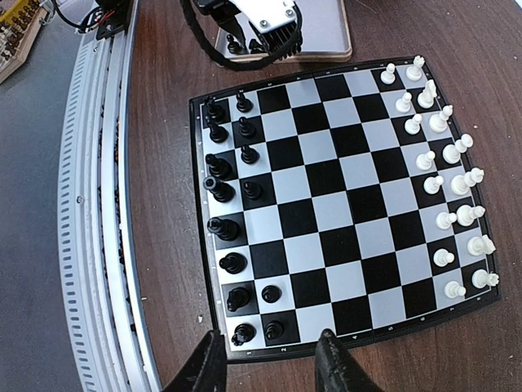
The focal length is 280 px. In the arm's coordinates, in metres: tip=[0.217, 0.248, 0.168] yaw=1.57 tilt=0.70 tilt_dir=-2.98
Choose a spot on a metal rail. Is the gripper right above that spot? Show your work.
Metal rail: pixel (106, 204)
Where the gripper would land: (290, 301)
Gap right in the picture ≈ -0.220 m
Gap up in the picture ≈ 0.100 m
Picture right, in the arm's axes = (cos(yaw), sin(yaw)) = (cos(1.57), sin(1.57)) = (0.001, 1.000)
Picture up, in the arm's axes = (-sin(yaw), cos(yaw)) = (-1.000, 0.001)
Move = gap right × picture right + gap up × picture up = -0.220 × (0.001, 1.000) + 0.100 × (-1.000, 0.001) = (-0.100, -0.220) m
Goal = tip + move = (0.217, 0.248) + (-0.100, -0.220) = (0.117, 0.028) m
Distance to move = √((-0.100)² + (-0.220)²) = 0.242 m
Lined up (within 0.02 m)? 0.242 ≥ 0.02, so no
